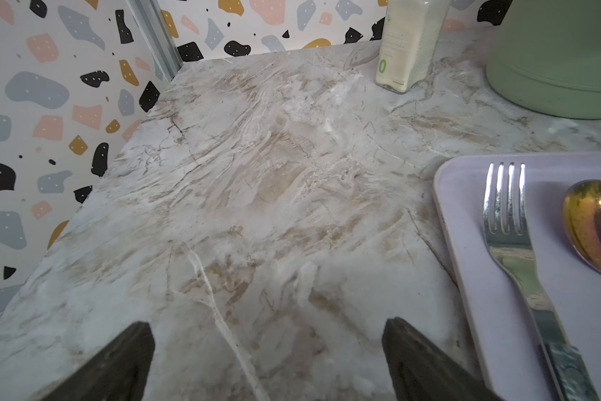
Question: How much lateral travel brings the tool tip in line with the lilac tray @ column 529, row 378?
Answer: right by 0.129 m

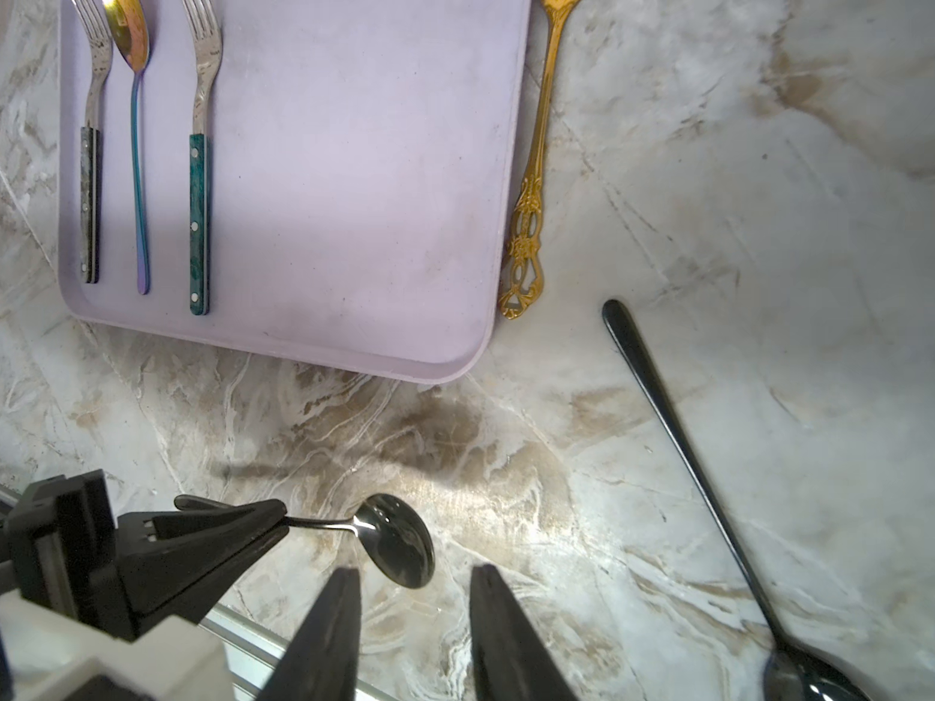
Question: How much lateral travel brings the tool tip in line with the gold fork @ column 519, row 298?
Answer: right by 0.051 m

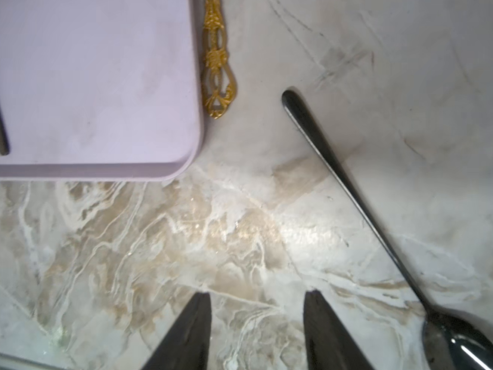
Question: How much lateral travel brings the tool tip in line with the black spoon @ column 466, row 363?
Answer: right by 0.113 m

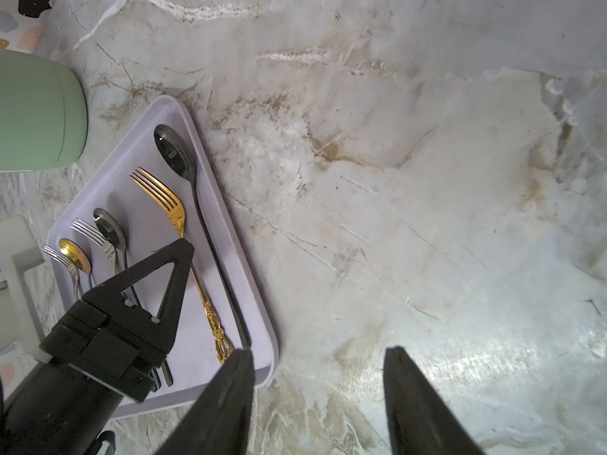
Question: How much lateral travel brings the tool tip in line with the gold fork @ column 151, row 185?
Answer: left by 0.177 m

